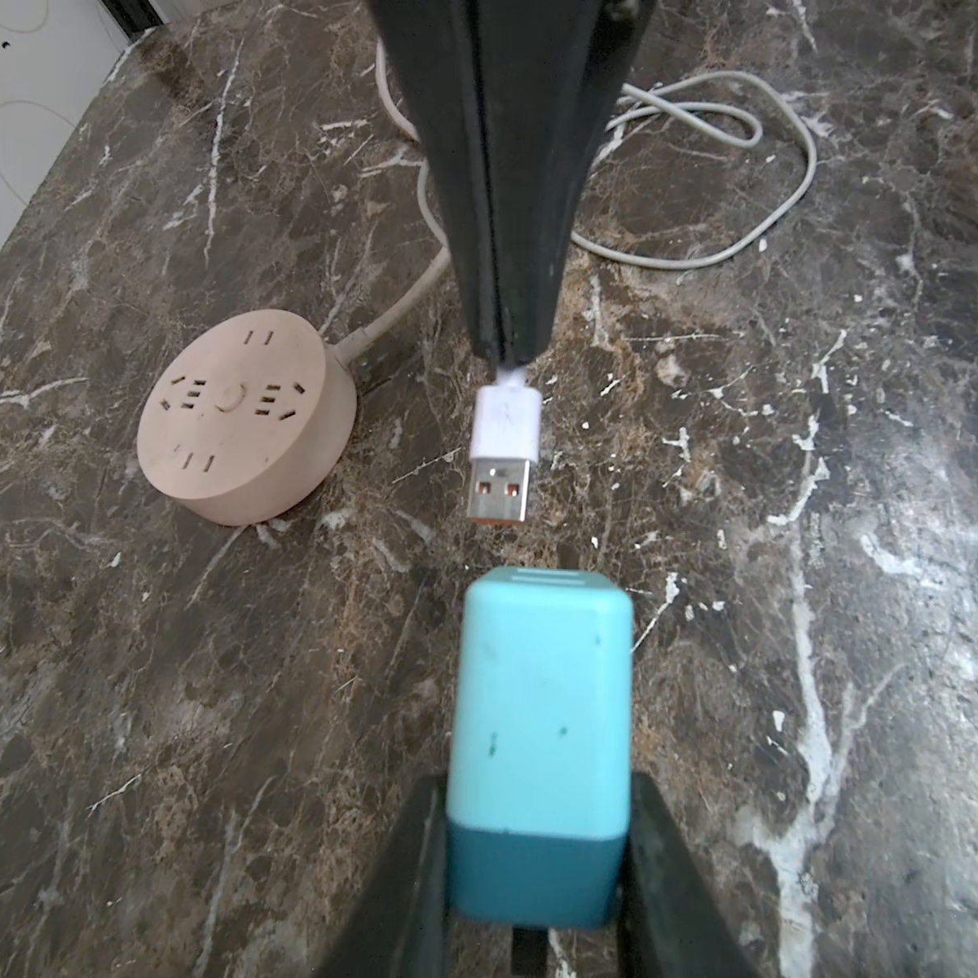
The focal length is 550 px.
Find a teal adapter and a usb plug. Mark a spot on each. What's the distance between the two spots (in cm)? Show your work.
Teal adapter: at (540, 735), depth ≈ 7.8 cm
Usb plug: at (508, 409), depth ≈ 11.5 cm
Difference across the image ≈ 4.9 cm
Depth difference = 11.5 - 7.8 = 3.7 cm
Distance = √(difference across the image² + depth difference²) = √(4.9² + 3.7²) = 6.1 cm
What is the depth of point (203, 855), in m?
0.20
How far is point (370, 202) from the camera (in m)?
0.35
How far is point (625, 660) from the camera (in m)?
0.08
